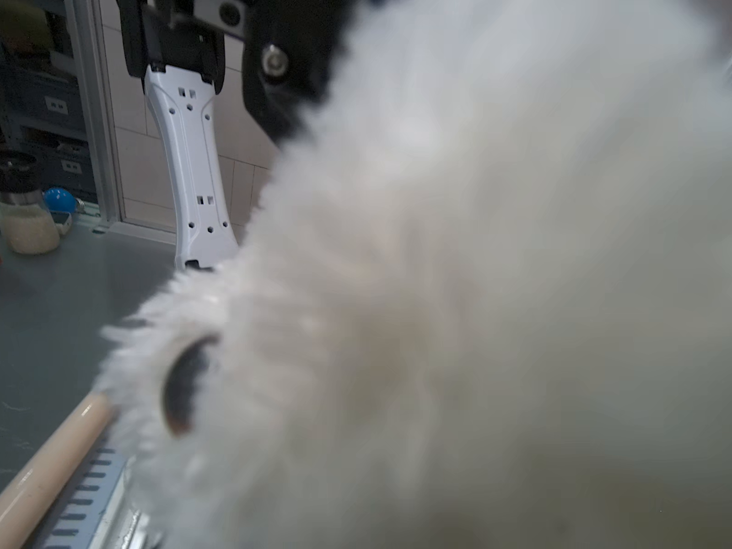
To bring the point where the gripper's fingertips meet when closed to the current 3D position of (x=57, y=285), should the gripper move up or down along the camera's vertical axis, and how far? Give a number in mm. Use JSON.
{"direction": "up", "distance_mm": 43}

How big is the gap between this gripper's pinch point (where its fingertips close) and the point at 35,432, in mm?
377

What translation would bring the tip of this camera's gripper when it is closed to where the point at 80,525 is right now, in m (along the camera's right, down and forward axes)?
(-0.237, 0.145, 0.140)

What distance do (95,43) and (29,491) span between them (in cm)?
55.1

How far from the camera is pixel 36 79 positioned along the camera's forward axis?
4.245ft

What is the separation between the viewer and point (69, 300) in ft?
1.301

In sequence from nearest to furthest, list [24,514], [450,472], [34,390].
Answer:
[450,472], [24,514], [34,390]

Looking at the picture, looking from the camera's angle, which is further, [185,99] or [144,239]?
[144,239]

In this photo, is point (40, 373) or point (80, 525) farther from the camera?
point (40, 373)

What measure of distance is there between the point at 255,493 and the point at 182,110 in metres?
0.347

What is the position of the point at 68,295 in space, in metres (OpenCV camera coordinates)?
(-0.424, 0.027, 0.401)

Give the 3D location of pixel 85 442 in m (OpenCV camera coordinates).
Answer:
(-0.267, 0.149, 0.260)

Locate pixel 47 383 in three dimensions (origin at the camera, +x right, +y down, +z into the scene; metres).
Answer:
(-0.356, 0.113, 0.306)

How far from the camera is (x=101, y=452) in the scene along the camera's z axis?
27.4 centimetres

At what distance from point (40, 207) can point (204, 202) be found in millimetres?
341

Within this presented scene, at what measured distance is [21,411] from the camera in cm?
27.6

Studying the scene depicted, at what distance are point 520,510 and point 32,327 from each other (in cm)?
53.8

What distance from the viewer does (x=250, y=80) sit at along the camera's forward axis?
0.272 feet

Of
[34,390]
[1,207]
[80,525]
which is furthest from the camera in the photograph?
[1,207]

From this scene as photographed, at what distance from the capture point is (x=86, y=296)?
16.22 inches

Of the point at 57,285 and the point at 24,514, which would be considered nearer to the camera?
the point at 24,514

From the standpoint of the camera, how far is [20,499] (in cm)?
20.5

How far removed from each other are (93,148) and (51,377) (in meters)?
0.380

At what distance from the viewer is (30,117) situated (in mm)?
1342

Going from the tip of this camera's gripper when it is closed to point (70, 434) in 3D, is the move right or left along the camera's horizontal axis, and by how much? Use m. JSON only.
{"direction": "left", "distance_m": 0.264}

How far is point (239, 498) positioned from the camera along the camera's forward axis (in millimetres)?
50
